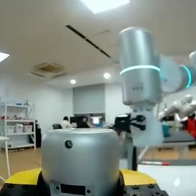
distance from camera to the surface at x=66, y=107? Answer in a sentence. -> That's 6.26 m.
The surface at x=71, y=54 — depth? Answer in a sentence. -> I'd estimate 3.66 m.
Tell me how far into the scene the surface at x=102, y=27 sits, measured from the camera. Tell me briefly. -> Looks like 2.63 m.
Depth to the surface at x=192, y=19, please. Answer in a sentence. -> The surface at x=192, y=19 sits about 2.11 m away.
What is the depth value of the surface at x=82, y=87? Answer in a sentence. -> It's about 6.18 m away.
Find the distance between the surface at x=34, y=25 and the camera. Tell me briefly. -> Depth: 2.36 m.
